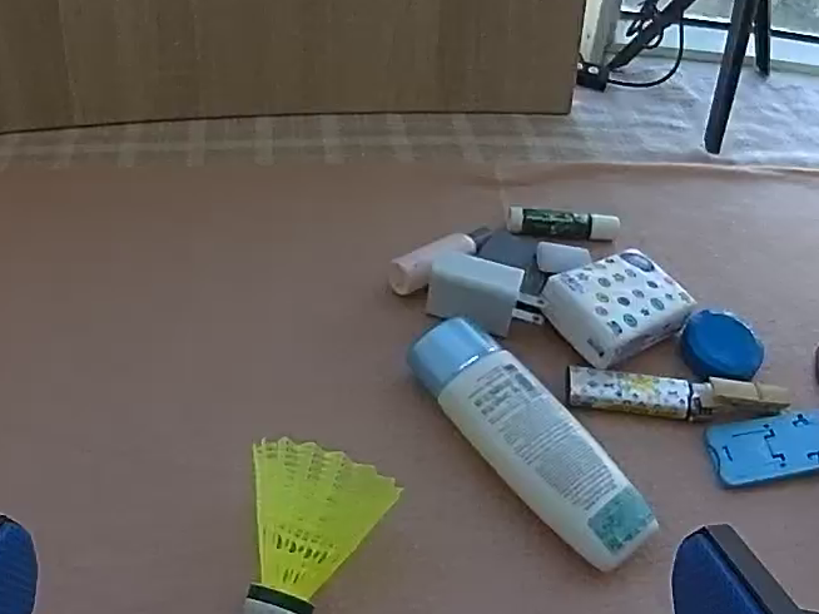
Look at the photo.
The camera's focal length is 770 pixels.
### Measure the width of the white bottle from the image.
1.7 inches

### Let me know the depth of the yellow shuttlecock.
11.4 inches

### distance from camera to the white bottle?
13.7 inches

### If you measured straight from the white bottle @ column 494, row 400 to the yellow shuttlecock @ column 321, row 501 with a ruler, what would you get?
4.0 inches

